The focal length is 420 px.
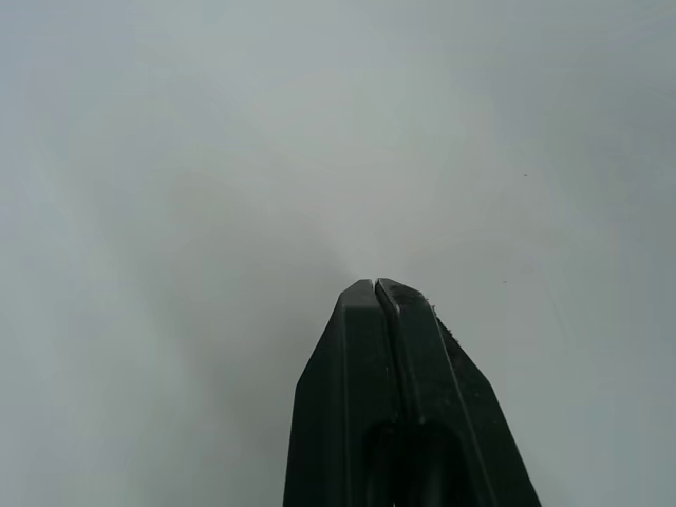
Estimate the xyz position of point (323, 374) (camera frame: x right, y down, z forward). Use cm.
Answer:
(-0.3, 1.9, 6.4)

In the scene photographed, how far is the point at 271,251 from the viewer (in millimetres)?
125

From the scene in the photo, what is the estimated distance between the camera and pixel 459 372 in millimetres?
64

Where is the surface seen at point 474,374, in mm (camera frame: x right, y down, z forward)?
(20, 19, 65)

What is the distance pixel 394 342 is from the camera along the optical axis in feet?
0.222

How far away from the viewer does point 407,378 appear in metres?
0.061

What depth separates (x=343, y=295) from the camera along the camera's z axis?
81 mm

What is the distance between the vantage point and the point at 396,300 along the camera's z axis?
2.98 inches

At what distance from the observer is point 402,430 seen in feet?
0.189

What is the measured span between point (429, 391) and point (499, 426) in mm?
11

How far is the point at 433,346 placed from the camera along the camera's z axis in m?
0.066

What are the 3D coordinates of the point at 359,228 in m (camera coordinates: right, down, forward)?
(0.005, -0.007, 0.125)

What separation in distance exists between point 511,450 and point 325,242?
0.256 feet

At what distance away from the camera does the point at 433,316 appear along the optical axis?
7.2 centimetres

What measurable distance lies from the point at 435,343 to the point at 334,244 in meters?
0.061

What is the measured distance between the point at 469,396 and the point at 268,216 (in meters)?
0.089
